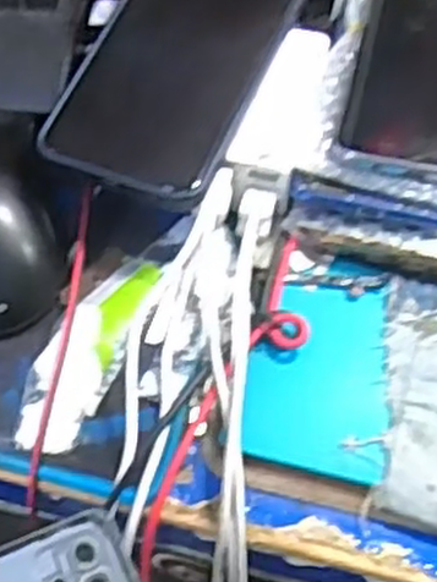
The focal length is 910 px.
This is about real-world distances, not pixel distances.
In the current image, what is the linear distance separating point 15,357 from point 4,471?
0.174 ft

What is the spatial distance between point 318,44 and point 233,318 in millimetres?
150

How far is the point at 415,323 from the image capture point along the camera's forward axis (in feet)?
1.317

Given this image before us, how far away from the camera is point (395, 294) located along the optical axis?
0.410 m

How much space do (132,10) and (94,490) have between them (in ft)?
0.760

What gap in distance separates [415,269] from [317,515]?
12.1cm

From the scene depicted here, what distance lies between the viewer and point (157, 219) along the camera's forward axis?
0.436m

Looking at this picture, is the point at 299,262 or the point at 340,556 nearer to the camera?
the point at 340,556

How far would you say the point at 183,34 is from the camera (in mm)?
436

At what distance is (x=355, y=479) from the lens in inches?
14.32

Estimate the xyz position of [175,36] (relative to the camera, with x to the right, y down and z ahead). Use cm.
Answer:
(-2.1, -11.9, 43.6)

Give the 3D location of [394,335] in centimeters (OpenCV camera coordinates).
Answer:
(7.6, 2.0, 39.9)

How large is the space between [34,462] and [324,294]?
5.82 inches

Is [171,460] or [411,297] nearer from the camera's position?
[171,460]

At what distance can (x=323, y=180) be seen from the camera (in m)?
0.411

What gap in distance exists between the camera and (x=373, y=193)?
40.4 cm

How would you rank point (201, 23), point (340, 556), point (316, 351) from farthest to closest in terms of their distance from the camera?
point (201, 23)
point (316, 351)
point (340, 556)

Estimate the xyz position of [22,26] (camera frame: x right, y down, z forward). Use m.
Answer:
(-0.102, -0.137, 0.478)

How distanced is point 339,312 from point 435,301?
0.042 meters

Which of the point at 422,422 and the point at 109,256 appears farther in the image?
the point at 109,256

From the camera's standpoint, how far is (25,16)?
480mm

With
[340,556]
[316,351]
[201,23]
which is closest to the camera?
[340,556]

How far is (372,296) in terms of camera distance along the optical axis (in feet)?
1.345
